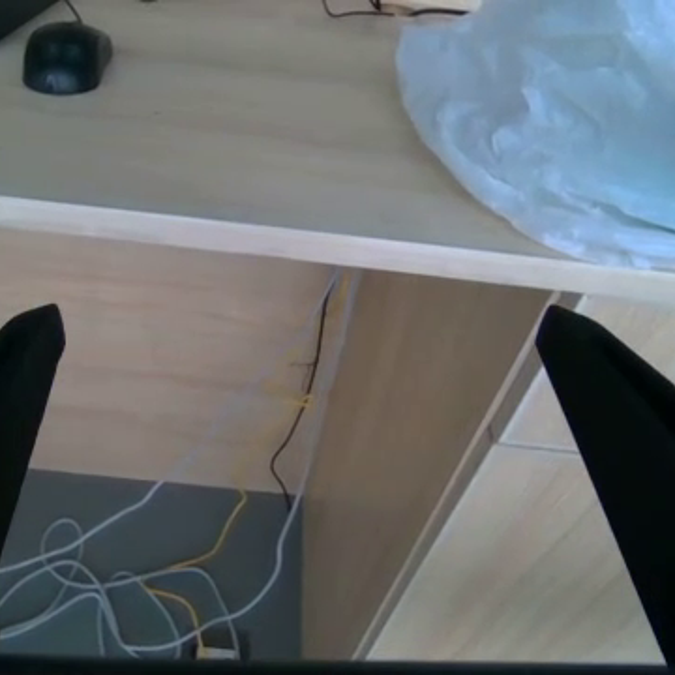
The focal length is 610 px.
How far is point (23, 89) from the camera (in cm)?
46.1
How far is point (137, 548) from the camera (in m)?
1.269
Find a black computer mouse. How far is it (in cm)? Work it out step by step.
Location: (66, 57)
Edges: (25, 59), (109, 59)
Size in the image = 109 − 25 = 84 px
Actual size ≈ 6.6 cm
Distance = focal length × actual size ÷ size in the image = 610 × 6.6 ÷ 84 = 47.9 cm
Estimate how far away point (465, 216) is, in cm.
38.2
